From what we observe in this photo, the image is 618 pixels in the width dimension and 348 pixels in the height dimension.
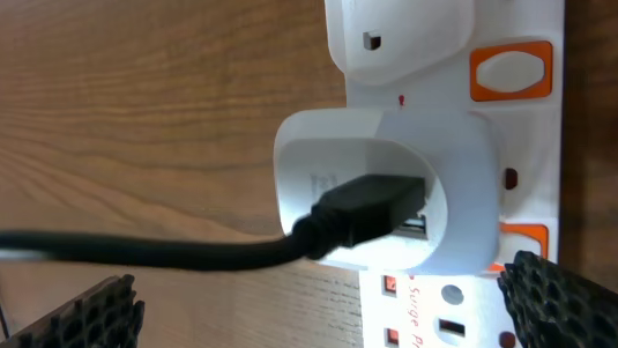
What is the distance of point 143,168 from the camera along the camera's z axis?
0.26m

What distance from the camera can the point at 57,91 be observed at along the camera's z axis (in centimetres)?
30.1

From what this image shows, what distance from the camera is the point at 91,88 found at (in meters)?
0.27

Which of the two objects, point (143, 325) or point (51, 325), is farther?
point (143, 325)

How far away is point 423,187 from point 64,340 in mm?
83

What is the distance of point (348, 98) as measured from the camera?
13.1cm

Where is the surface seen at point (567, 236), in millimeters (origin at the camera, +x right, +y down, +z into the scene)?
(87, 21, 127)

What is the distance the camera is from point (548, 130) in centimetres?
10.7

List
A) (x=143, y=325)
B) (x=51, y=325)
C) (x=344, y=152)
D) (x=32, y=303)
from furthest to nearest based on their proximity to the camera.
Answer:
(x=32, y=303) > (x=143, y=325) > (x=344, y=152) > (x=51, y=325)

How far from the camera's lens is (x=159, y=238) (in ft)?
0.87

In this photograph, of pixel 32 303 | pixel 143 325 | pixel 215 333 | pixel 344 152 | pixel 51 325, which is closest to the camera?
pixel 51 325

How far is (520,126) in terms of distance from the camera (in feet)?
0.35

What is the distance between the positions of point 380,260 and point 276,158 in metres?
0.04

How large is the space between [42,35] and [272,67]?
0.24m

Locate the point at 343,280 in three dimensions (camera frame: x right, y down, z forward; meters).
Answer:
(0.017, 0.051, 0.184)

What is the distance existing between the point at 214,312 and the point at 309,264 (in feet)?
0.31

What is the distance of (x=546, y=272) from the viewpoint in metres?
0.08

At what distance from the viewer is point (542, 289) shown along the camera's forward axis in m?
0.08

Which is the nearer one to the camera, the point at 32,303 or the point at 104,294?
the point at 104,294

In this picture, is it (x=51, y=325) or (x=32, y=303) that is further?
(x=32, y=303)

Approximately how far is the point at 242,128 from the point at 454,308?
0.13m

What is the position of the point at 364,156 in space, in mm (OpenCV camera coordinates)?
(14, -5, 97)

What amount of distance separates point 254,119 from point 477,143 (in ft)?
0.41
